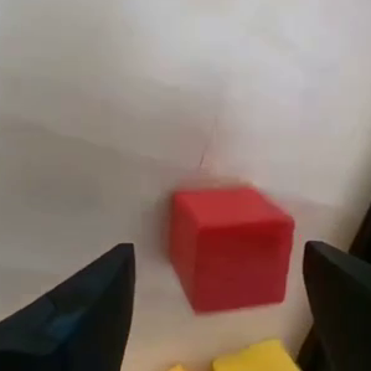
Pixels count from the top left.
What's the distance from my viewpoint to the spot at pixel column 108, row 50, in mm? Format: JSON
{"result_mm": 116}
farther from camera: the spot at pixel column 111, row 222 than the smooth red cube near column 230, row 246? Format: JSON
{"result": true}
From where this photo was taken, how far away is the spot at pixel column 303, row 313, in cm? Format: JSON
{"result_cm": 17.0}
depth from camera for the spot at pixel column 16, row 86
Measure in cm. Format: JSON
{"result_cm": 11.3}
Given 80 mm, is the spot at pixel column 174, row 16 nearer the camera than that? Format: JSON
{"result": false}
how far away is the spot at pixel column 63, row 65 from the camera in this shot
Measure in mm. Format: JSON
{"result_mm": 115}
